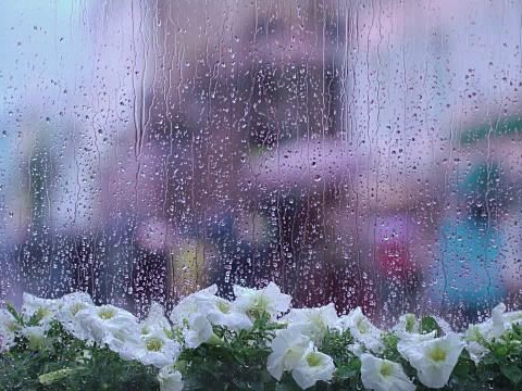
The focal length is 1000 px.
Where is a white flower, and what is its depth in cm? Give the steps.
Location: (107, 323)
Edge pixels: (74, 318), (139, 326)
Span in the image = √((139 − 74)² + (326 − 318)²) = 65 px
Real span ≈ 7.0 cm
Depth = focal length × real span / span in the image = 1000 × 7.0 / 65 = 107.7 cm
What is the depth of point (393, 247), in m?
1.179
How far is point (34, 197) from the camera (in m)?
1.238
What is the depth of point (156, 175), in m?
1.204
